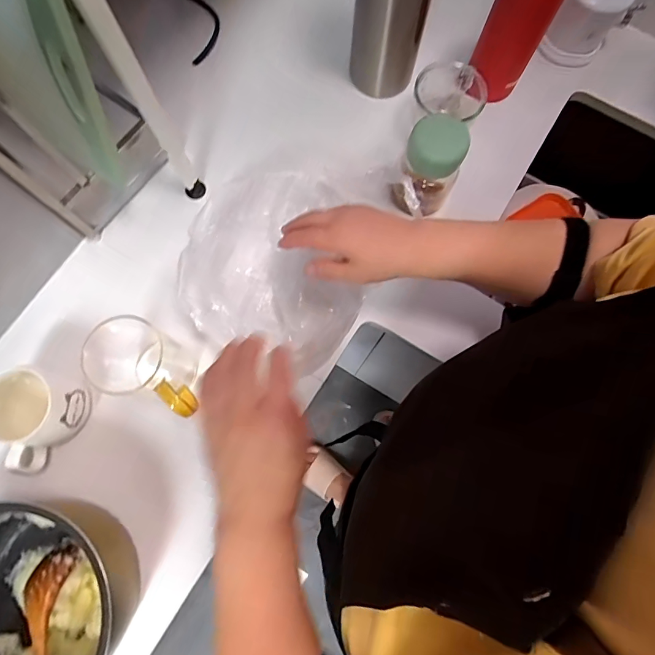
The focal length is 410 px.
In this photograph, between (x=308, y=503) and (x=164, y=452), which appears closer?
(x=164, y=452)

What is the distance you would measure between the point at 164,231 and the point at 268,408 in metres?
0.365

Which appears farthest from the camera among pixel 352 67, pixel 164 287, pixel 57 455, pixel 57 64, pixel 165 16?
pixel 165 16

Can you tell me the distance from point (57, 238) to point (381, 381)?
76.4 cm

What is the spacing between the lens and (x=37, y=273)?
1.751 feet

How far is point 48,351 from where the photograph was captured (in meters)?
0.511

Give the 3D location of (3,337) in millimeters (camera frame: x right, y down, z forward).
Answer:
(-411, 12, 525)

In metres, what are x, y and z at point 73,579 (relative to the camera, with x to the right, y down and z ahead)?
(-0.254, 0.253, 0.415)

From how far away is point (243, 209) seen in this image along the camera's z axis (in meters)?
0.510

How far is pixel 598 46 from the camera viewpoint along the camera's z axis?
619 millimetres

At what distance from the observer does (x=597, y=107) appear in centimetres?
62.8

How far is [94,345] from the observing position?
48.6 cm

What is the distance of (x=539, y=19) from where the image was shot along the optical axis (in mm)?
558

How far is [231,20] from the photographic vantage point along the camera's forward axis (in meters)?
0.613

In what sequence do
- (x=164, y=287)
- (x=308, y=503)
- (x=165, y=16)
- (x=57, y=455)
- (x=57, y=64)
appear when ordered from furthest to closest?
(x=308, y=503), (x=165, y=16), (x=164, y=287), (x=57, y=455), (x=57, y=64)

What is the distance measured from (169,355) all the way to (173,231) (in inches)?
6.79

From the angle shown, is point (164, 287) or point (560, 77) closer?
point (164, 287)

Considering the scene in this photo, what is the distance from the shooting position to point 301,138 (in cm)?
59.6

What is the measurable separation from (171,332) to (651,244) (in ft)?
1.668

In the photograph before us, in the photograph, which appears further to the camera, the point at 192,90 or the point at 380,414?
the point at 380,414

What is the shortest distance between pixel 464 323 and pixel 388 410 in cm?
77.2

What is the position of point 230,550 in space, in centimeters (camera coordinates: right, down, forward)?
(-6.5, 15.0, 27.8)

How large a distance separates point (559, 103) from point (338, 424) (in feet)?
3.075
